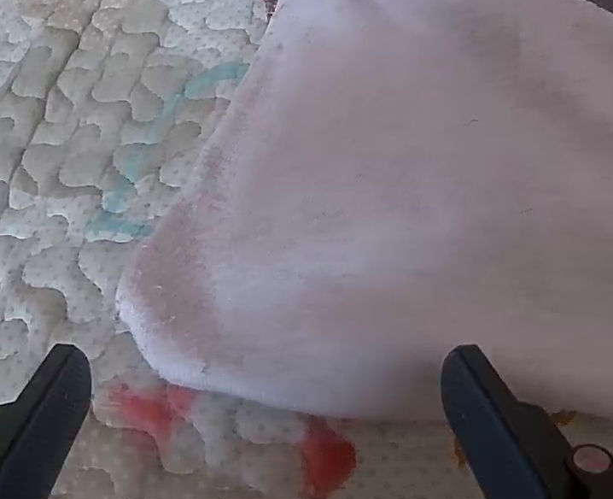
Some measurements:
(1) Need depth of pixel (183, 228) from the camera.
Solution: 7 in
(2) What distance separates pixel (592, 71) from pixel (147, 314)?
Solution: 7 in
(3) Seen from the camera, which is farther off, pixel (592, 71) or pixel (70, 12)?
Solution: pixel (70, 12)
